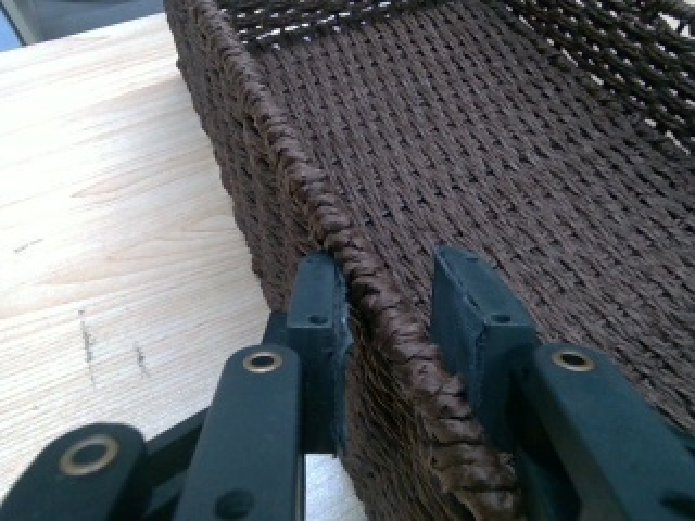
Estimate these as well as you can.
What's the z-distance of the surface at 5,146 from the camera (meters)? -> 0.282 meters
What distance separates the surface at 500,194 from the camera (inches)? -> 9.7 inches
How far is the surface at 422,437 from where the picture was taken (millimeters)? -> 78 millimeters
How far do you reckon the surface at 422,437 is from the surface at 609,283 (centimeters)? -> 17.4 centimeters
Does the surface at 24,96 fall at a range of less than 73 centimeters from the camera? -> Yes
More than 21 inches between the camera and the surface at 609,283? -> No
